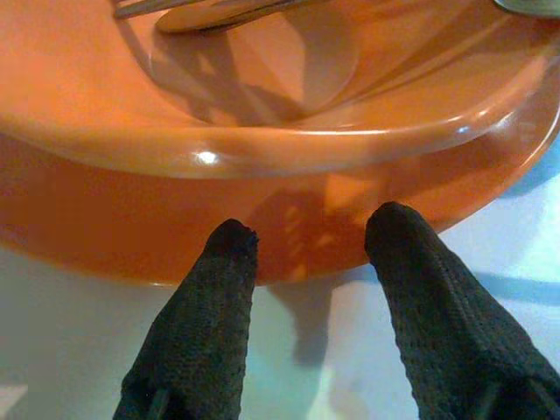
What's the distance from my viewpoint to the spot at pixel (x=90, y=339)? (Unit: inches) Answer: about 3.9 inches
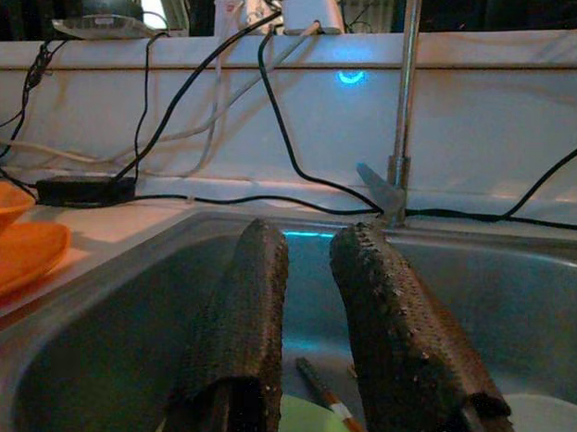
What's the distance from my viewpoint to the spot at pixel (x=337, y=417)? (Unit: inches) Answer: about 15.1 inches
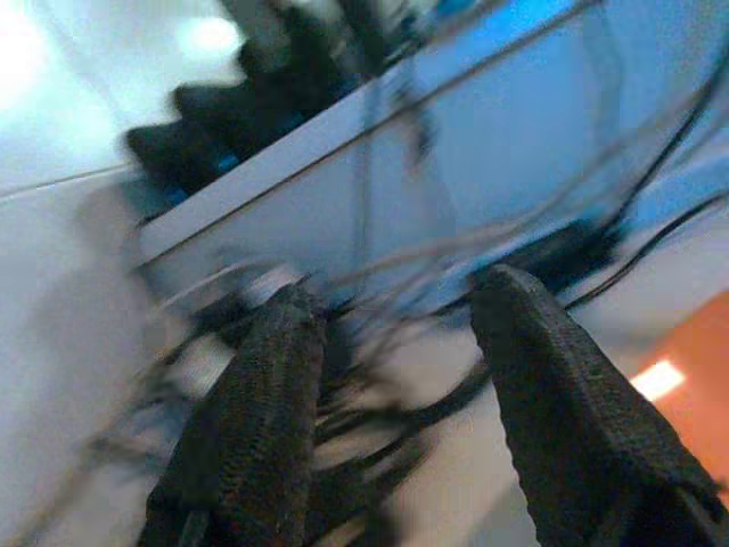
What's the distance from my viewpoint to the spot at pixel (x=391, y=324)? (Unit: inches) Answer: about 18.9 inches
